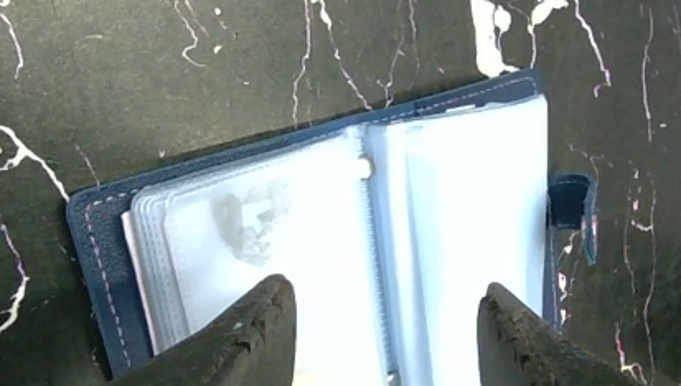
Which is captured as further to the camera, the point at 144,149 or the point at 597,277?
the point at 597,277

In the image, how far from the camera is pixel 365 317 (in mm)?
206

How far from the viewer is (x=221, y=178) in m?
0.174

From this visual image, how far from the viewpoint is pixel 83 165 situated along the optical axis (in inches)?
6.67

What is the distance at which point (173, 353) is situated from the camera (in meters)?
0.101

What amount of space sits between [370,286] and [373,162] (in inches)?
1.41

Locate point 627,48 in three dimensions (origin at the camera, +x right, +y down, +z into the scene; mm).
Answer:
(113, -57, 272)

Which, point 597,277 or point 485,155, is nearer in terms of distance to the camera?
point 485,155

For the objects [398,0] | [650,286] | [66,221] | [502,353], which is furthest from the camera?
[650,286]

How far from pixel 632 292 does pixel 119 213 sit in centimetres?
22.7

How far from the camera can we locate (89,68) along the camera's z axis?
0.167m

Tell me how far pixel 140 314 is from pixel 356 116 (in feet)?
0.259

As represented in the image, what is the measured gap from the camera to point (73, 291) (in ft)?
0.566

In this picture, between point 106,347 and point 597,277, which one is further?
point 597,277

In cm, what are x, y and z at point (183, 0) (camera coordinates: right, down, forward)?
(-3.7, -4.6, 17.6)

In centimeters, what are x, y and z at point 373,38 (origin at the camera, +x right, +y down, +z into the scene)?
(1.0, -4.4, 20.7)

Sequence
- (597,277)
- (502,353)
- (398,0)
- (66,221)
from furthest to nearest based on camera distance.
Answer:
(597,277) > (398,0) > (66,221) > (502,353)

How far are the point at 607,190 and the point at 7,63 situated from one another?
0.218 m

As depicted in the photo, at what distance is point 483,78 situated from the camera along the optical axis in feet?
0.766

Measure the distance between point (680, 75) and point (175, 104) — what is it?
22.1 cm

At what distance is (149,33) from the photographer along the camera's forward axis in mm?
173

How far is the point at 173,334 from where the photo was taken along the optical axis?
0.571 feet

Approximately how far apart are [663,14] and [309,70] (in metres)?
0.169
